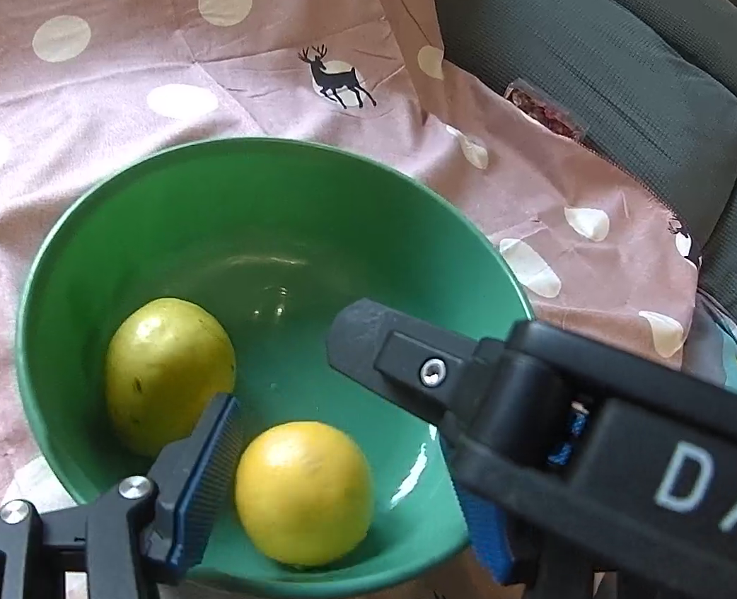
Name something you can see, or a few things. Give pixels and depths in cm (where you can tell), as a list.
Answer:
- green-yellow round fruit [168, 377]: 14.3 cm
- yellow lemon [303, 493]
- grey sofa [593, 30]: 52.4 cm
- green bowl [274, 150]: 20.9 cm

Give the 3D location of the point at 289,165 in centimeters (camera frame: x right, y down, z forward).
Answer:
(-4.0, -6.9, 21.5)

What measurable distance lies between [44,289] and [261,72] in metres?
0.389

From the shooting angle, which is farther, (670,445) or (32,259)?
(32,259)

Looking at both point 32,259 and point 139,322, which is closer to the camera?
point 139,322

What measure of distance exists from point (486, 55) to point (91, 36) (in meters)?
0.533

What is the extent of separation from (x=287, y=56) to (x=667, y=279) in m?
0.533

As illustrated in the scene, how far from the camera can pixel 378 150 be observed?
412 mm

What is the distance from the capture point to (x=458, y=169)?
0.426 m

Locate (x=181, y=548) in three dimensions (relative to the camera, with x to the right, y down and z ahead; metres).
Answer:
(-0.033, 0.045, 0.063)

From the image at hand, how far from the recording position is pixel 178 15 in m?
0.389

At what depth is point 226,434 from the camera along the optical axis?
9.6 centimetres

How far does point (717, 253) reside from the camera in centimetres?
53.1

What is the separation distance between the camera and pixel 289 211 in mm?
230

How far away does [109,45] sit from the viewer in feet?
1.123

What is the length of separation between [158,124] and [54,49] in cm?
18.8

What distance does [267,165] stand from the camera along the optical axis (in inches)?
8.31

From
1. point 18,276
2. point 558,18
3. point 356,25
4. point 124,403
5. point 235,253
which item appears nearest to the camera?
point 124,403
